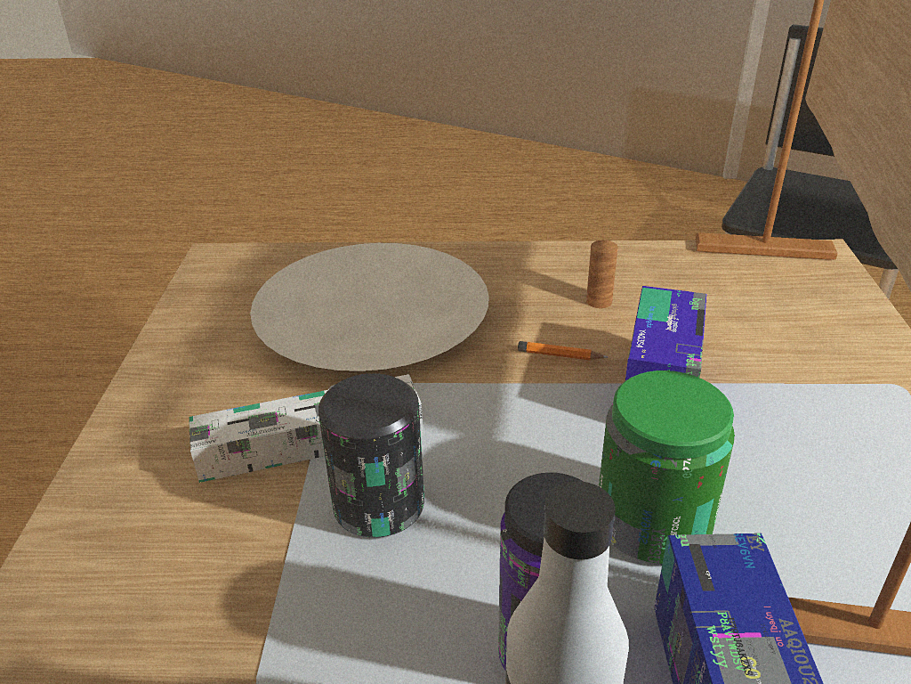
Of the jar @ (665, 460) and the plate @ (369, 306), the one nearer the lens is the jar.
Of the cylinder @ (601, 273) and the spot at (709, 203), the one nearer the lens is the cylinder @ (601, 273).
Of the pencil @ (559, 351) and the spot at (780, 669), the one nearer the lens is the spot at (780, 669).
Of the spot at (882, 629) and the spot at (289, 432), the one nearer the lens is the spot at (882, 629).
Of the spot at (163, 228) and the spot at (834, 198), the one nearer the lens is the spot at (834, 198).
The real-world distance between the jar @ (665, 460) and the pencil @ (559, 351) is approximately 28 cm.
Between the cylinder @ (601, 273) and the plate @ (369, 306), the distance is 25 cm.
